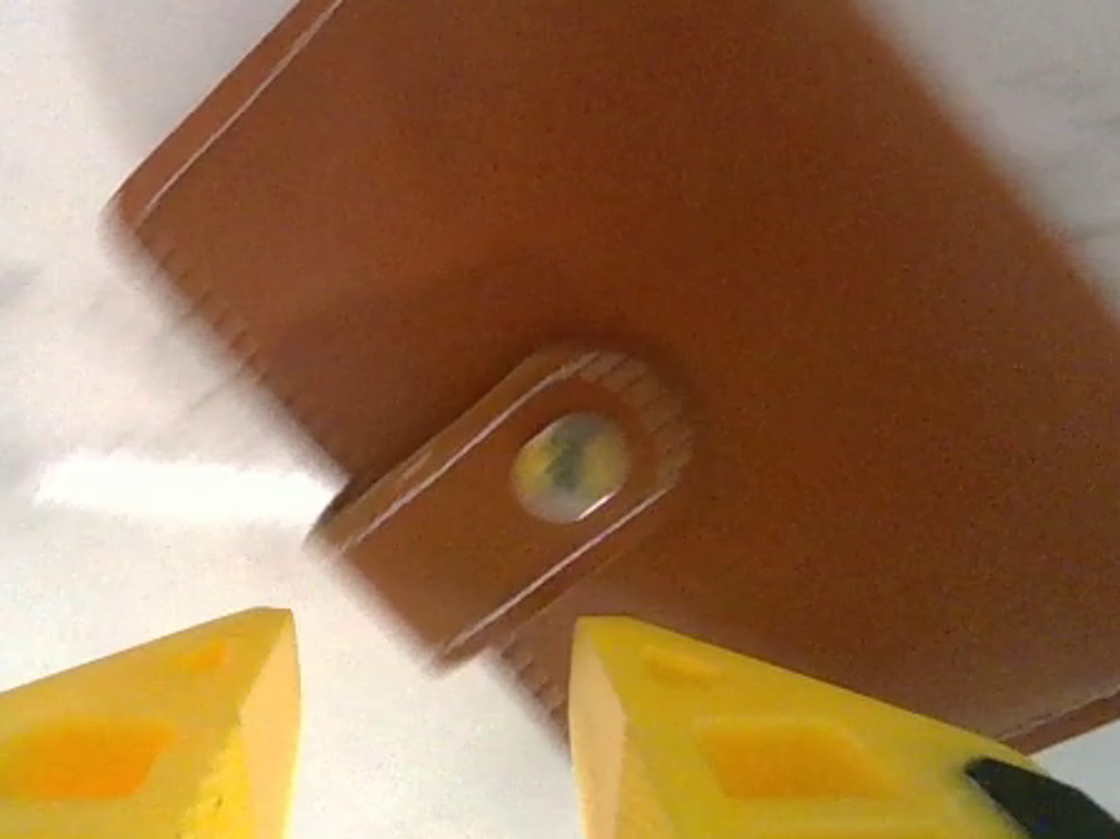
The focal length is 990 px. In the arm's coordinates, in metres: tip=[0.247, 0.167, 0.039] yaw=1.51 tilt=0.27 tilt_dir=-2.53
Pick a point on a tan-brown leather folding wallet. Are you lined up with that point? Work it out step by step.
Tan-brown leather folding wallet: pixel (444, 249)
Going straight down, the gripper lands at: (453, 605)
Error right in the image ~ -0.002 m
Error up in the image ~ 0.037 m
Image right, in the arm's axes = (cos(yaw), sin(yaw)) = (cos(1.51), sin(1.51)) = (0.061, 0.998)
Image up, in the arm's axes = (-sin(yaw), cos(yaw)) = (-0.998, 0.061)
Move = error right * image right + error up * image up = -0.002 * (0.061, 0.998) + 0.037 * (-0.998, 0.061) = (-0.037, 0.000) m
Goal = tip + move = (0.247, 0.167) + (-0.037, 0.000) = (0.210, 0.167) m
Length of the move = sqrt((-0.037)**2 + 0.000**2) = 0.037 m
Lined up (within 0.02 m)? 0.037 >= 0.02, so no
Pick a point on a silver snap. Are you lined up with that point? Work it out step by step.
Silver snap: pixel (572, 467)
Going straight down, the gripper lands at: (453, 605)
Error right in the image ~ 0.012 m
Error up in the image ~ 0.018 m
Image right, in the arm's axes = (cos(yaw), sin(yaw)) = (cos(1.51), sin(1.51)) = (0.061, 0.998)
Image up, in the arm's axes = (-sin(yaw), cos(yaw)) = (-0.998, 0.061)
Move = error right * image right + error up * image up = 0.012 * (0.061, 0.998) + 0.018 * (-0.998, 0.061) = (-0.017, 0.013) m
Goal = tip + move = (0.247, 0.167) + (-0.017, 0.013) = (0.230, 0.180) m
Length of the move = sqrt((-0.017)**2 + 0.013**2) = 0.021 m
Lined up (within 0.02 m)? 0.021 >= 0.02, so no
